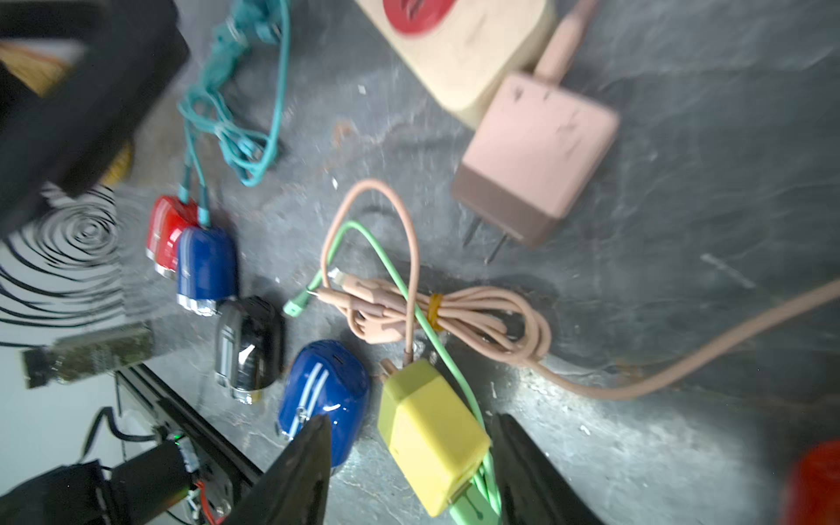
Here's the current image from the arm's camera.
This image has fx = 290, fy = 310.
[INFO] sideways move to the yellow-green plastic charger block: Right by 1 cm
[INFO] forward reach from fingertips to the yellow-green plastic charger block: 1 cm
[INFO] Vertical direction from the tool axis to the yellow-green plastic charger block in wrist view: Down
